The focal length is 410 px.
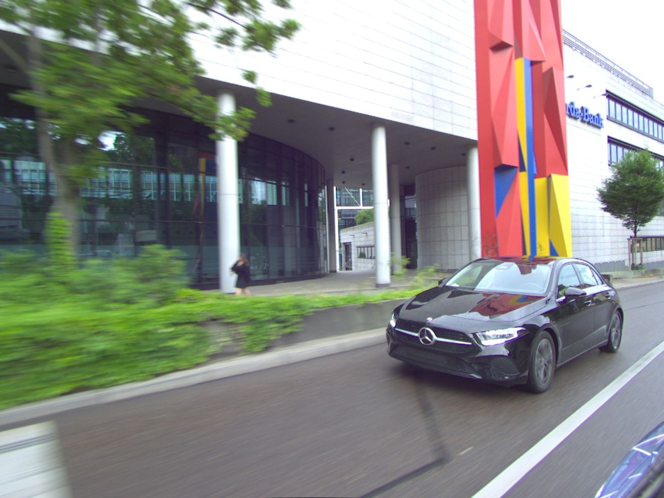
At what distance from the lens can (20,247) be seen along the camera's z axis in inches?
263

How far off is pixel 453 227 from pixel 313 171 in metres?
11.4

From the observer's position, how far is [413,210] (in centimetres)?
3999

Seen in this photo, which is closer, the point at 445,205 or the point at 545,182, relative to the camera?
the point at 545,182

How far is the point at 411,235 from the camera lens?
37.9m

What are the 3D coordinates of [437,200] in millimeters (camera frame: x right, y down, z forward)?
(7721, -3416, 30456)

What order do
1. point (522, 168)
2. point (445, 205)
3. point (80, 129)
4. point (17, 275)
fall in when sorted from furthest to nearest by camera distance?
point (445, 205) → point (522, 168) → point (17, 275) → point (80, 129)

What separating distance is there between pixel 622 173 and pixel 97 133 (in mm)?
28776

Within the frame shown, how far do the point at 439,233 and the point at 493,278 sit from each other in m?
24.2

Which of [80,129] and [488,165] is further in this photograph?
[488,165]

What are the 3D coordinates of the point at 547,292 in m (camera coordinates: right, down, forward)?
(2.55, 0.49, 4.99)

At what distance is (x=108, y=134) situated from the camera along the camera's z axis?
6.99 metres

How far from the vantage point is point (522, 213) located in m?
14.1

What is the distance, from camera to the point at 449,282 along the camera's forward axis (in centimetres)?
607

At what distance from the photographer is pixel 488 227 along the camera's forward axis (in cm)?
1453

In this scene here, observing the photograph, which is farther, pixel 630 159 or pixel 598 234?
pixel 598 234

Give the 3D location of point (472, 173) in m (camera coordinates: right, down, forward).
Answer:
(7.86, -4.06, 23.28)

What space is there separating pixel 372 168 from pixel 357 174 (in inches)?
519

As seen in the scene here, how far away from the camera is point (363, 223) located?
156ft

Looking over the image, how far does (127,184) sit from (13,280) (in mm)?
9597

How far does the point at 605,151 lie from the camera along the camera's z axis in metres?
33.3

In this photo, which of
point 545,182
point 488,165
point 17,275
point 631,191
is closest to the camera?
point 17,275

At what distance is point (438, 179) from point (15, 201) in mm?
25339
